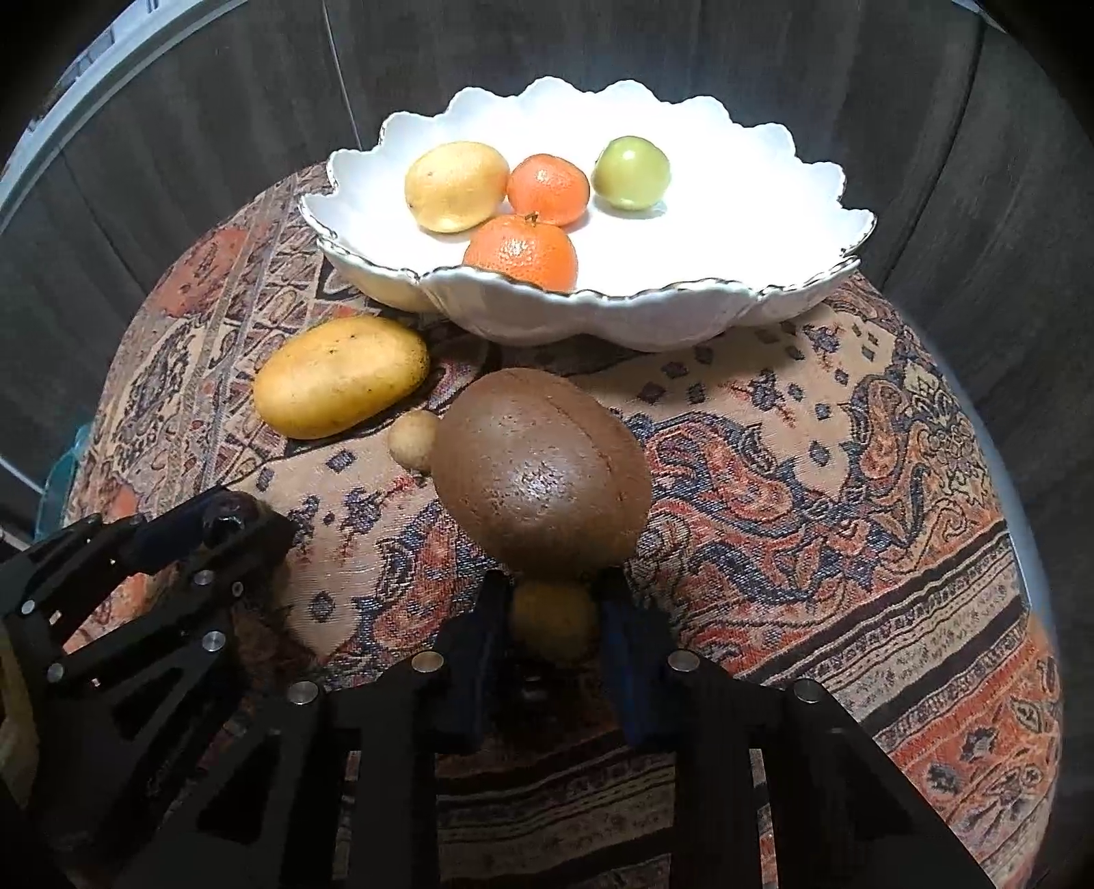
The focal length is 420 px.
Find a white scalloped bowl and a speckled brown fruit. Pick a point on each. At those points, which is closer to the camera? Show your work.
White scalloped bowl: at (750, 236), depth ≈ 19.2 cm
Speckled brown fruit: at (545, 479), depth ≈ 9.5 cm
Comparison: 9.5 < 19.2
Answer: speckled brown fruit
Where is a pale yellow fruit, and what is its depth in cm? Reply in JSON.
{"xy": [453, 187], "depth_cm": 17.5}
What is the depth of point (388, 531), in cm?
14.2
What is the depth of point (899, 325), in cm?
18.2
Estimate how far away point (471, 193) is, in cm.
18.2
